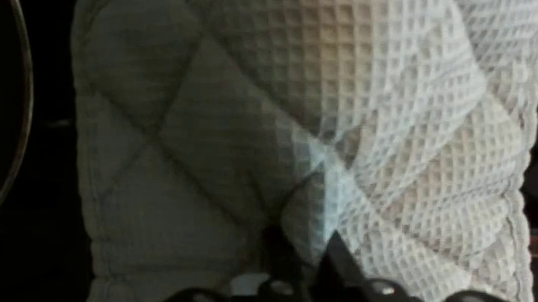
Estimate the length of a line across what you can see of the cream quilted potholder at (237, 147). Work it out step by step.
Actual span: about 14.6 cm
Opposite edges: (78, 148), (530, 147)
Span in pixels = sqrt((530 - 78)^2 + (148 - 147)^2) = 452 px
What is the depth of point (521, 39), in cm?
16.5
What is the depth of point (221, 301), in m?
0.120
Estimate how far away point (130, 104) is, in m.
0.169
